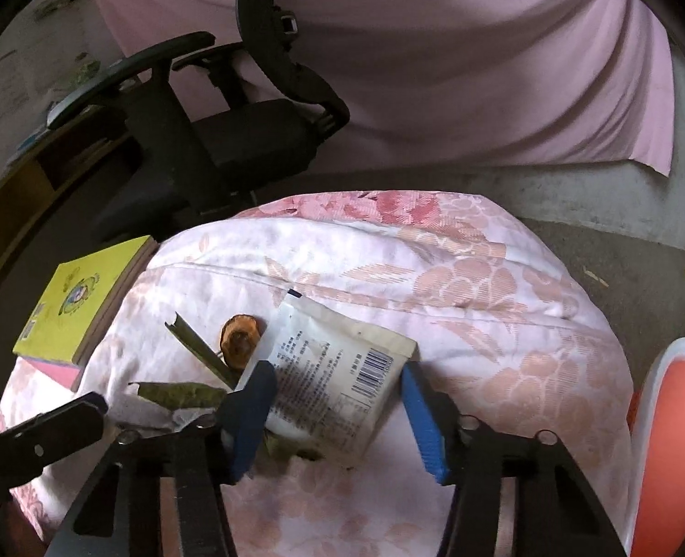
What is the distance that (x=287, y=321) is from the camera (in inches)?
4.83

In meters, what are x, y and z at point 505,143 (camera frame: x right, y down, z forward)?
(0.485, -0.408, 0.672)

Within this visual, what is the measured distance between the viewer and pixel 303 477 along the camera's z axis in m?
0.091

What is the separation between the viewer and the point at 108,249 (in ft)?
0.728

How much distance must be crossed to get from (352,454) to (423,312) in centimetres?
6.8

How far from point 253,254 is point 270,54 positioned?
0.307 m

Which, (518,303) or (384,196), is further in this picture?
(384,196)

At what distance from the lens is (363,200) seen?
200mm

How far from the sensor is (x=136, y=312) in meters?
0.147

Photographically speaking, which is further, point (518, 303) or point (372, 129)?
point (372, 129)

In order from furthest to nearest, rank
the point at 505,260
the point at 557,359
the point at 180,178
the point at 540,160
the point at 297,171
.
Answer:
the point at 540,160
the point at 297,171
the point at 180,178
the point at 505,260
the point at 557,359

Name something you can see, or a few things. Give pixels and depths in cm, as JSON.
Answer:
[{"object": "dried orange slice", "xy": [240, 341], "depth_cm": 12.6}, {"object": "floral tablecloth", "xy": [475, 309], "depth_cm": 11.6}, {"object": "white printed packet", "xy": [337, 369], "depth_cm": 11.2}, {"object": "pink curtain", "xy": [475, 79], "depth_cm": 56.6}, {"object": "black office chair", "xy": [245, 139], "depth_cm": 40.8}]

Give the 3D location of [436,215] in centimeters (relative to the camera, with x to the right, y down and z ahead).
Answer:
(6.3, -4.2, 18.0)

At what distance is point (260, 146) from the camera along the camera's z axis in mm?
376

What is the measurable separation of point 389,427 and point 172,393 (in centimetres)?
9.6

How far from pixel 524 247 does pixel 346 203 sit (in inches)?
4.97

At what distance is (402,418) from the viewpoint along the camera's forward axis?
0.338 feet

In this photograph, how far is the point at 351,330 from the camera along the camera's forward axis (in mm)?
122
